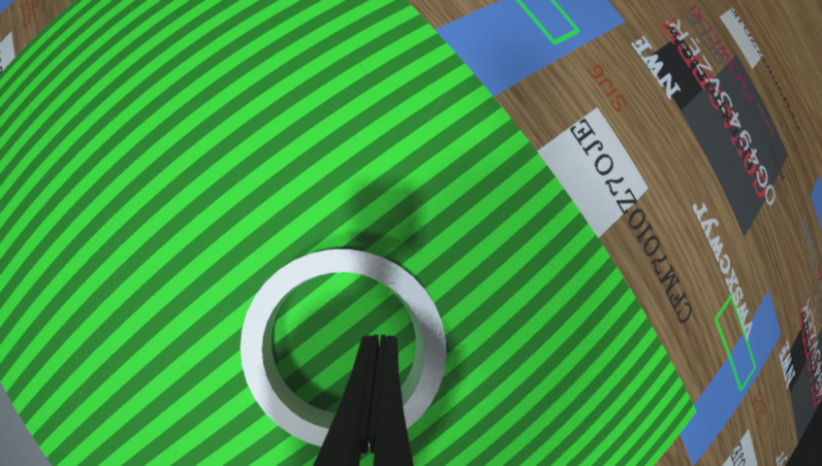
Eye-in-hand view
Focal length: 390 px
What is the current distance between the fingertips and the roll of tape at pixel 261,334?
(a) 610 mm (b) 316 mm (c) 84 mm (d) 163 mm
Answer: (c) 84 mm
Looking at the image, does the spot at pixel 687,278 sit to the right of the end effector?
(a) Yes (b) No
Answer: (a) Yes
Relative to where the hand is now, is the spot at pixel 41,388 left or right?
(a) right (b) left
Answer: (b) left
Distance of the spot at pixel 666,257 from the gripper fingertips?
(a) 121 mm (b) 226 mm (c) 65 mm
Answer: (b) 226 mm
what's the forward distance to the spot at pixel 687,278 from the fingertips along the tool axis
(a) 199 mm (b) 119 mm (c) 72 mm (d) 43 mm
Answer: (b) 119 mm
